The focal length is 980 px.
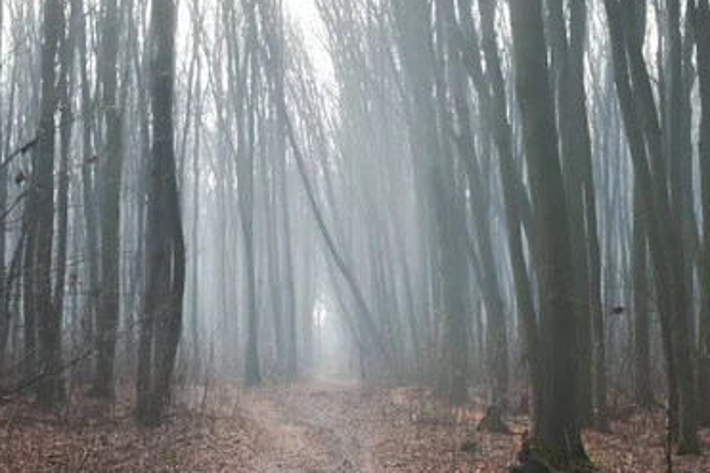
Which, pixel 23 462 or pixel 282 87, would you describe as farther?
pixel 282 87

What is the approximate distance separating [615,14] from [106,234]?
10.5 metres

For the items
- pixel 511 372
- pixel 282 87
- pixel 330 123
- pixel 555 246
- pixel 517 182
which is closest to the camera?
pixel 555 246

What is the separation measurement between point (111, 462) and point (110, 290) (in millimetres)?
5415

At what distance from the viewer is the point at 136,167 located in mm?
29174

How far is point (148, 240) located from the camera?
17.0 meters

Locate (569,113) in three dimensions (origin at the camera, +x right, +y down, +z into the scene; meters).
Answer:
(2.97, -1.69, 13.57)

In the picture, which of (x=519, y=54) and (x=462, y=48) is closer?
(x=519, y=54)

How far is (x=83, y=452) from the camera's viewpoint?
11.5m

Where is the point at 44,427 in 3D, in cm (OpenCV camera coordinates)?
(-428, 265, 1363)

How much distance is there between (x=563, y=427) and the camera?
9.85 metres

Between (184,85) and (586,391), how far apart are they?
60.7ft

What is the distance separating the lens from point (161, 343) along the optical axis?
16787 millimetres

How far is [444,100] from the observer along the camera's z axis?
20033 mm

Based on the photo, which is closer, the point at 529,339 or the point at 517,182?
the point at 529,339

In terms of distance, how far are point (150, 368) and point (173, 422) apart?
0.90 meters

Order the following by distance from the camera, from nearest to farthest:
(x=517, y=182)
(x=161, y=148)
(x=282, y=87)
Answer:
1. (x=517, y=182)
2. (x=161, y=148)
3. (x=282, y=87)

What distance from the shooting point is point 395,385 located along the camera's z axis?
991 inches

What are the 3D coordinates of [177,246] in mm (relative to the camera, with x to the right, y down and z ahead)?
(-3008, 165, 16719)

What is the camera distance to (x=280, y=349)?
3083 cm

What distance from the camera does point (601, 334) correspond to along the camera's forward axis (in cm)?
1386

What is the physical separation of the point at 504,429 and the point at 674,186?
169 inches

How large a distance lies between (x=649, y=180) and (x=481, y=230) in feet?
19.7
